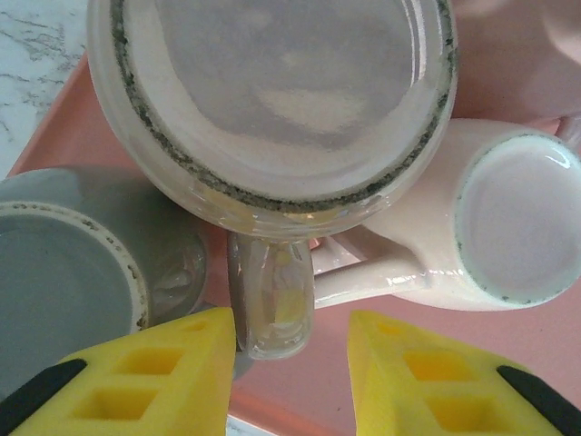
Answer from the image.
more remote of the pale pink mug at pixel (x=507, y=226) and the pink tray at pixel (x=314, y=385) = the pink tray
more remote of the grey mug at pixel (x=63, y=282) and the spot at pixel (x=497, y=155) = the spot at pixel (x=497, y=155)
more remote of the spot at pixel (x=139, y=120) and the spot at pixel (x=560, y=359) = the spot at pixel (x=560, y=359)
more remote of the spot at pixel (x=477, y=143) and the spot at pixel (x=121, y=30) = the spot at pixel (x=477, y=143)
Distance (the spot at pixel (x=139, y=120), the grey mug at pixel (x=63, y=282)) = 1.6 inches
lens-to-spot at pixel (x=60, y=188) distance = 3.3 inches
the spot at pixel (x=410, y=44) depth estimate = 3.1 inches
